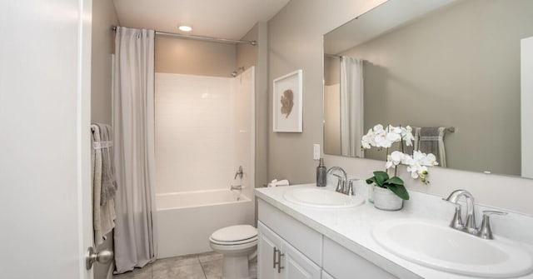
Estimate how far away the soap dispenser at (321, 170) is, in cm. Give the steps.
Endpoints: (321, 157), (321, 187)
True span ≈ 20.9 cm
Span in pixels = 187 - 157 = 30 px
Focal length ≈ 280 px
Depth = focal length × true span / span in pixels = 280 × 20.9 / 30 = 195.1 cm
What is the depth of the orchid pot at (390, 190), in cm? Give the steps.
Endpoints: (371, 193), (409, 193)
True span ≈ 18.6 cm
Span in pixels = 409 - 371 = 38 px
Depth = focal length × true span / span in pixels = 280 × 18.6 / 38 = 137.1 cm
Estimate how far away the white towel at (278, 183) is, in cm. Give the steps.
Endpoints: (267, 184), (289, 182)
True span ≈ 19.7 cm
Span in pixels = √((289 - 267)² + (184 - 182)²) = 22 px
Depth = focal length × true span / span in pixels = 280 × 19.7 / 22 = 250.7 cm
